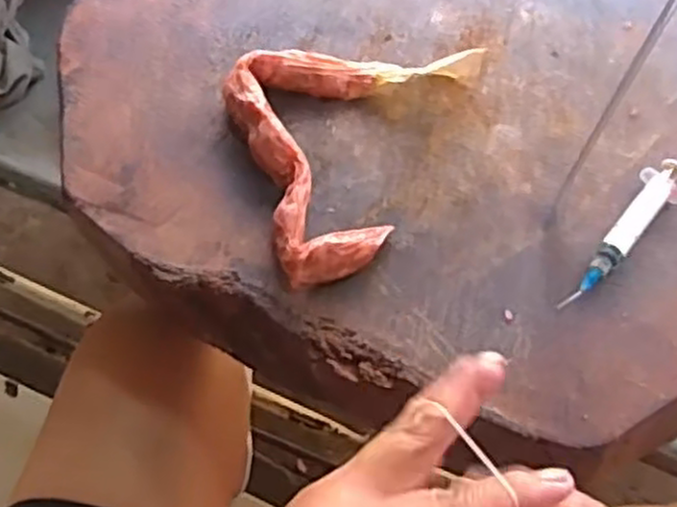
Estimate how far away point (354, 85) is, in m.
0.42
